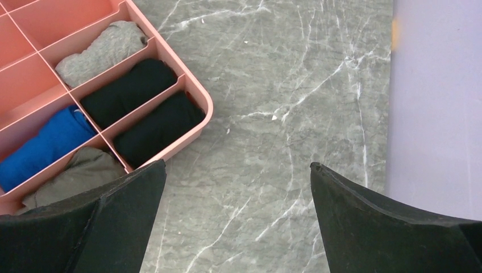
<question>Would the gripper have to move left or right to meet the pink tray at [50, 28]?</question>
<answer>left</answer>
<question>how far is the pink tray in front of gripper along the direction its pointing
In mm, please. Leave out the unit.</question>
<answer>232</answer>
